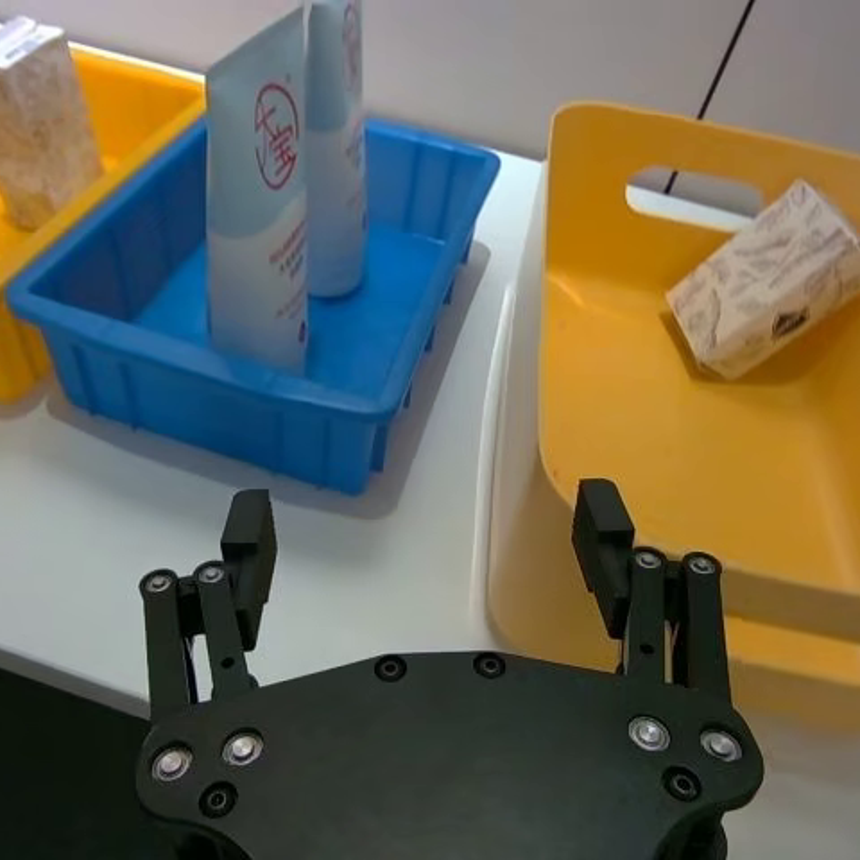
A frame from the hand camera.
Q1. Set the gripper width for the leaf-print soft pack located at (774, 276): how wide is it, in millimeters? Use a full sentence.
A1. The estimated width of the leaf-print soft pack located at (774, 276) is 68 millimeters.

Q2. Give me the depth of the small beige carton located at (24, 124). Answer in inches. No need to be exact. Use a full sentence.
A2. The small beige carton located at (24, 124) appears at a camera distance of 15 inches.

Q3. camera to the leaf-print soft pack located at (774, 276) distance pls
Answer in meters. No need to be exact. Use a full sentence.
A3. The estimated depth of the leaf-print soft pack located at (774, 276) from the camera is 0.38 meters.

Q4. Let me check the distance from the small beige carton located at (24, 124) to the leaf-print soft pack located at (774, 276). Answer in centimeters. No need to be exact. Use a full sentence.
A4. Going straight from the small beige carton located at (24, 124) to the leaf-print soft pack located at (774, 276) covers 42 centimeters.

